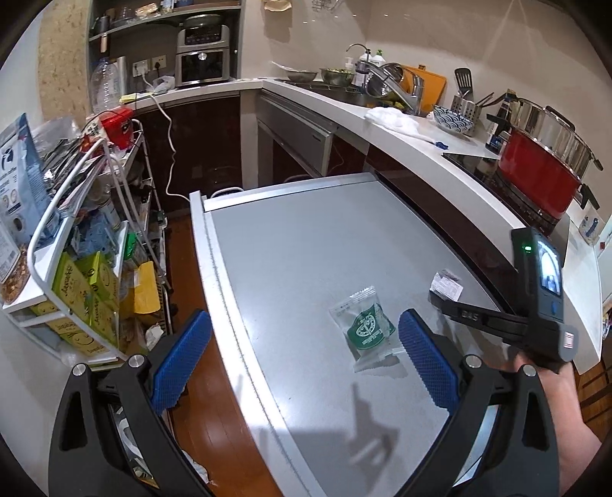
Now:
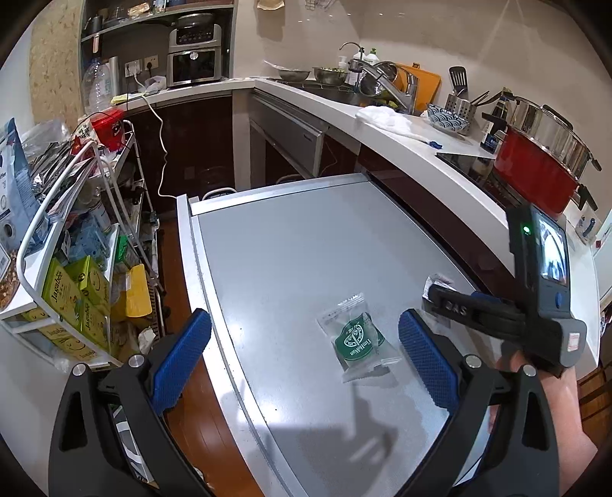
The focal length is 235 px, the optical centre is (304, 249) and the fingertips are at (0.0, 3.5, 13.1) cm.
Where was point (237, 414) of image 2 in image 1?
[253, 403]
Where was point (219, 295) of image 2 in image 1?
[234, 288]
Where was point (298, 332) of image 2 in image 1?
[311, 323]
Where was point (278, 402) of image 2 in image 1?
[292, 391]
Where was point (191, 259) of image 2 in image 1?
[206, 253]
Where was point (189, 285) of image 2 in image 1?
[204, 277]
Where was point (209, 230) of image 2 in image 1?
[223, 226]
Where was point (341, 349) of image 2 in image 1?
[353, 339]
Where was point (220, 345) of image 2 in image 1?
[235, 336]
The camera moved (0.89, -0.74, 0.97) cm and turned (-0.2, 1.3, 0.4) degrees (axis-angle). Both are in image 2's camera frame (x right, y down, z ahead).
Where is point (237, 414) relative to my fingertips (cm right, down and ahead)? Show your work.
Match in image 1: (253, 403)
Lens distortion: too large to triangulate
Estimated depth ≈ 15.6 cm
Right of the camera ≈ -5.6 cm
Down from the camera ≈ 13.9 cm
Offset = (right, down, depth) − fingertips = (-5.6, 13.9, 15.6) − (0.0, 3.5, 13.1) = (-5.6, 10.4, 2.5) cm
Is that point where the fingertips would close? no
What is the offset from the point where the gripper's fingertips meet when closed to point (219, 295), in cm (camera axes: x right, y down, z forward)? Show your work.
Match in image 1: (234, 288)
Lens distortion: small
Corrected for the turn = (234, 288) rotated by (0.2, -1.3, -0.4) degrees = (228, 288)
Parallax in x = 228 − 219 = 9 px, too small to triangulate
Estimated depth ≈ 25.6 cm
Right of the camera ≈ -9.7 cm
Down from the camera ≈ 5.3 cm
Offset = (right, down, depth) − fingertips = (-9.7, 5.3, 25.6) − (0.0, 3.5, 13.1) = (-9.7, 1.8, 12.5) cm
Is that point where the fingertips would close? no
